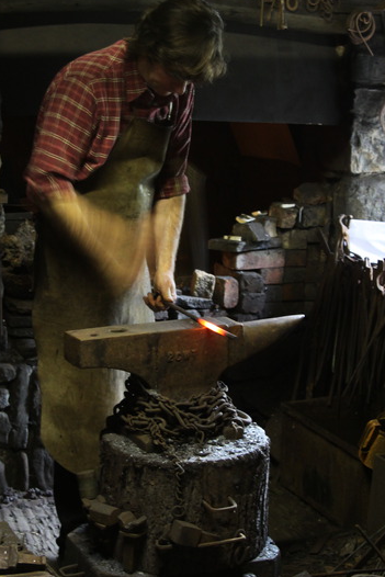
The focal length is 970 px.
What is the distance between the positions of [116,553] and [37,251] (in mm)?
1184

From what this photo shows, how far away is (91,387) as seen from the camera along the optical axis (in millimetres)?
3670

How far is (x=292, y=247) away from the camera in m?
5.41

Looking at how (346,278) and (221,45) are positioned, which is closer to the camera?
(221,45)

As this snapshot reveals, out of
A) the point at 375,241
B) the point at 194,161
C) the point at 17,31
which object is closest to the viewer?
the point at 17,31

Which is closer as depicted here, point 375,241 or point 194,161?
point 375,241

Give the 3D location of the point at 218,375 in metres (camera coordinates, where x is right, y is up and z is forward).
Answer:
(0.08, -0.28, 3.14)

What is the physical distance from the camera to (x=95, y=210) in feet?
11.0

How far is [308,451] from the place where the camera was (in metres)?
4.59

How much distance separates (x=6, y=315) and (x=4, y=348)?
16 centimetres

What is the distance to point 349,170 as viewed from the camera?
5.27 meters

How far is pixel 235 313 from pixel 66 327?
185 cm

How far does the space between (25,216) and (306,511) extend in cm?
209

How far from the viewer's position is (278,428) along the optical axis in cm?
517

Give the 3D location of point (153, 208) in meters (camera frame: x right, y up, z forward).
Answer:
(-0.15, 0.29, 3.59)

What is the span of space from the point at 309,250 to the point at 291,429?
1.16 metres

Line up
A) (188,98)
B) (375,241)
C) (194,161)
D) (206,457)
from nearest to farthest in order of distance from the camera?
(206,457) → (188,98) → (375,241) → (194,161)

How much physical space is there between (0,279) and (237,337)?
5.74ft

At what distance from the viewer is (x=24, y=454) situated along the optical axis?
4706mm

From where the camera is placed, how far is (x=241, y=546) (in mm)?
2961

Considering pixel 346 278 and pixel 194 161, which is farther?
pixel 194 161

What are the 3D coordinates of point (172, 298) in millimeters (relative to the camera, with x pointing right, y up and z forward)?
(-69, -36, 3375)

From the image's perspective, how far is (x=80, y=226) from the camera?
3.13 meters
